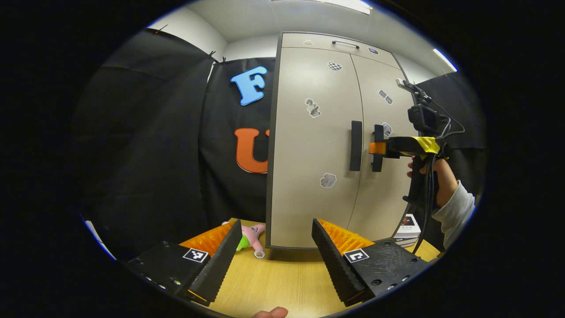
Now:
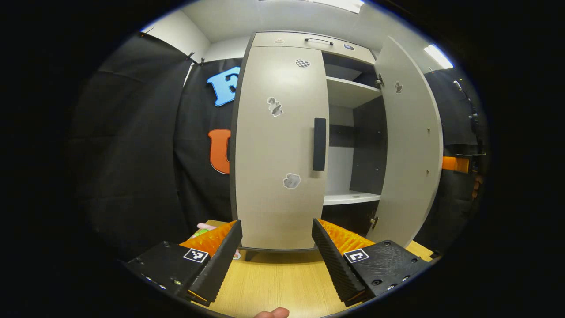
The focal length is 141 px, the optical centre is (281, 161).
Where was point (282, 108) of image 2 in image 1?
[319, 110]
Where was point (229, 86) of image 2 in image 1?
[254, 86]
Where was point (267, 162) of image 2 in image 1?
[306, 162]
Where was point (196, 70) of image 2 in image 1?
[218, 68]
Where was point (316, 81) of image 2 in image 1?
[349, 84]
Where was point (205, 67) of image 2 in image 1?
[227, 66]
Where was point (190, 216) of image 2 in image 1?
[212, 214]
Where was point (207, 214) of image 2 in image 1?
[232, 213]
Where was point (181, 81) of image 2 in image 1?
[204, 79]
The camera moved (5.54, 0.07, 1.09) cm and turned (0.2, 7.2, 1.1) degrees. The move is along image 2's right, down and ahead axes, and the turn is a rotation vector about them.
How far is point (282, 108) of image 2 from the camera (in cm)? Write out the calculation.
Same point in image 1: (319, 110)
Lens distortion: too large to triangulate
Depth ≈ 36.0 cm
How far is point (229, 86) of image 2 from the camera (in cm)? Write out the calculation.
Same point in image 1: (254, 86)
Lens distortion: too large to triangulate
Depth ≈ 79.0 cm
